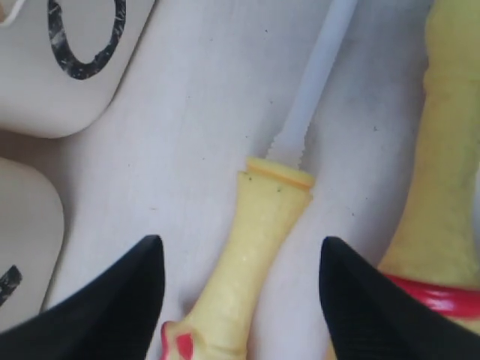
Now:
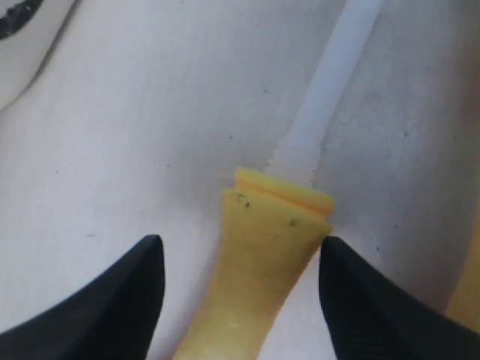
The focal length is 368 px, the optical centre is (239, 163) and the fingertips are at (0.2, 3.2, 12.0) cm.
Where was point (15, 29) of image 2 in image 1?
[100, 68]
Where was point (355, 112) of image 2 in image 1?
[338, 114]
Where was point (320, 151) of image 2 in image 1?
[304, 143]
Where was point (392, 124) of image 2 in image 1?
[365, 122]
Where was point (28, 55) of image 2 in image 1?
[107, 84]
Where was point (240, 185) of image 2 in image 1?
[247, 167]
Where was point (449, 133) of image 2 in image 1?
[408, 128]
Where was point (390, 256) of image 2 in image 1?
[362, 220]
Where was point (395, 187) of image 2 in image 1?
[366, 169]
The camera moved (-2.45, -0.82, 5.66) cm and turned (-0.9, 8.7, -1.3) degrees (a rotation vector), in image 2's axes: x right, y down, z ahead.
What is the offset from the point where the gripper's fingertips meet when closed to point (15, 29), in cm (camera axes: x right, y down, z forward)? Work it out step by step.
Same point in image 1: (100, 68)
Lens distortion: small
Corrected for the turn = (100, 68) rotated by (0.9, -8.7, 1.3) degrees = (33, 51)
Disparity in y = 51 - 29 = 22 px
Pixels from centre = 51 - 163 = -112 px
Depth = (focal length * move down - pixels from centre * move ahead) / disparity = (368 * (-0.82) - (-112) * 5.66) / 22 = (-301.76 - (-633.92)) / 22 = 332.16 / 22 = 15.1 cm
Right of the camera = (x - centre x) * depth / focal length = (15 - 239) * 15.1 / 368 = -9.2 cm
Down from the camera = (y - centre y) * depth / focal length = (29 - 163) * 15.1 / 368 = -5.5 cm
Offset = (right, down, depth) - fingertips = (-9.2, -5.5, 15.1) - (0.2, 3.2, 12.0) = (-9.4, -8.7, 3.1) cm
Between the fingers? no
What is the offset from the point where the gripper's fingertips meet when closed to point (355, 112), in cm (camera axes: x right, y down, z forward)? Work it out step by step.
Same point in image 1: (338, 114)
Lens distortion: small
Corrected for the turn = (338, 114) rotated by (0.9, -8.7, 1.3) degrees = (281, 111)
Disparity in x = 281 - 355 = -74 px
Pixels from centre = 281 - 239 = 42 px
Depth = (focal length * move right - pixels from centre * move ahead) / disparity = (368 * (-2.45) - 42 * 5.66) / (-74) = (-901.6 - 237.72) / (-74) = -1139.32 / (-74) = 15.4 cm
Right of the camera = (x - centre x) * depth / focal length = (355 - 239) * 15.4 / 368 = 4.9 cm
Down from the camera = (y - centre y) * depth / focal length = (112 - 163) * 15.4 / 368 = -2.1 cm
Offset = (right, down, depth) - fingertips = (4.9, -2.1, 15.4) - (0.2, 3.2, 12.0) = (4.7, -5.3, 3.4) cm
Between the fingers? no
